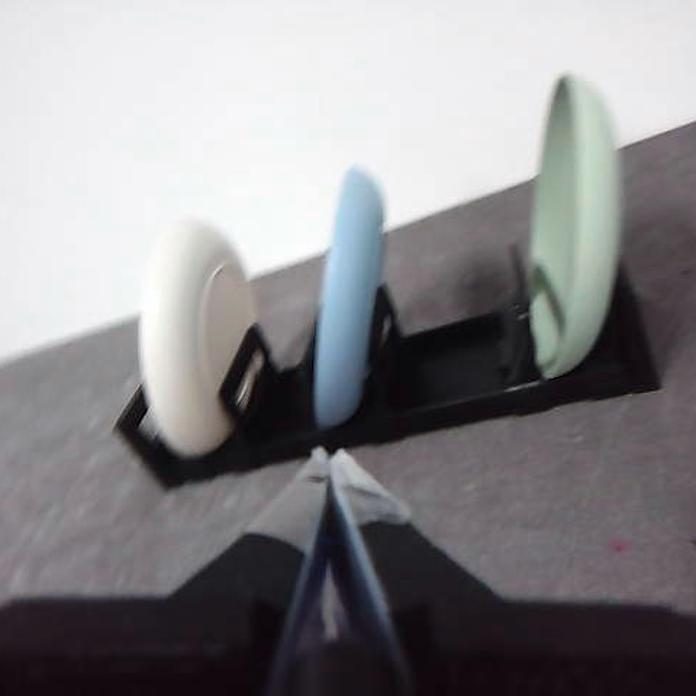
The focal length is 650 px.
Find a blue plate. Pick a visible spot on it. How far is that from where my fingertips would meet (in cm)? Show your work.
Where the fingertips would meet: at (330, 471), depth ≈ 13.4 cm
Blue plate: at (355, 254), depth ≈ 40.1 cm
Forward = object depth − fingertip depth = 40.1 − 13.4 = 26.7 cm
Right of the fingertips ≈ 1.6 cm
Down from the fingertips ≈ -8.2 cm
Straight-line distance = √(forward² + right² + down²) = √(26.7² + 1.6² + (-8.2)²) = 28.0 cm
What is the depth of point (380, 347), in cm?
48.1
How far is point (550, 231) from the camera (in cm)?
48.7
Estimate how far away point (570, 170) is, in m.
0.366
